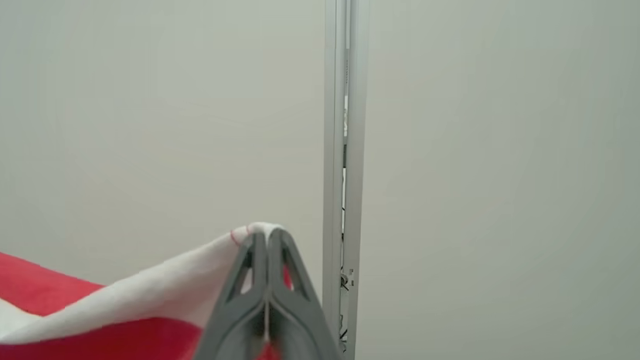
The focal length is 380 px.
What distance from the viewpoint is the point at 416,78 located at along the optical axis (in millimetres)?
677

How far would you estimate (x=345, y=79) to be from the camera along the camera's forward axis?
699 millimetres

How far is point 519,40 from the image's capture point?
63.7 cm

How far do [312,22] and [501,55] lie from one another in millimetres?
306

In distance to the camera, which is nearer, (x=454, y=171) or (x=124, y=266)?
(x=454, y=171)

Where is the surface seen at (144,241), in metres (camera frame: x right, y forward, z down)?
(-0.394, 0.821, 0.140)

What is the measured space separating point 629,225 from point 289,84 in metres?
0.58

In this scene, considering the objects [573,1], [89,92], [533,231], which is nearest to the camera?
[573,1]

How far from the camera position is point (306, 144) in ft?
2.39

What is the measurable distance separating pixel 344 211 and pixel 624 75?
470mm

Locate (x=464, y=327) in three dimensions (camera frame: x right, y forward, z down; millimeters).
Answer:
(254, 731, 263)

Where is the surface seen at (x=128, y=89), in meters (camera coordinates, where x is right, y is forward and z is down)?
(-0.399, 0.757, -0.190)

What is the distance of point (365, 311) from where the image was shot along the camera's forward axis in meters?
0.77

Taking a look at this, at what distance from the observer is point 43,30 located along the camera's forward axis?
2.468ft

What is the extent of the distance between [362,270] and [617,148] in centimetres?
44.1

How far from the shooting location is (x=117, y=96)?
765 millimetres

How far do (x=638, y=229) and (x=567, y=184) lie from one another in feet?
0.39

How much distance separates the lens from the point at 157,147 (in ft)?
2.54

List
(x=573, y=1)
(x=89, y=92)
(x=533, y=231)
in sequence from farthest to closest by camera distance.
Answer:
(x=89, y=92) → (x=533, y=231) → (x=573, y=1)

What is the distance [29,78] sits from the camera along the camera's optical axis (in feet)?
2.57

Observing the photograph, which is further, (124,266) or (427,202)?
(124,266)

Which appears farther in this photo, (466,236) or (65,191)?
(65,191)

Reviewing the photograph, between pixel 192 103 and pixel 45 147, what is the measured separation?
0.40m
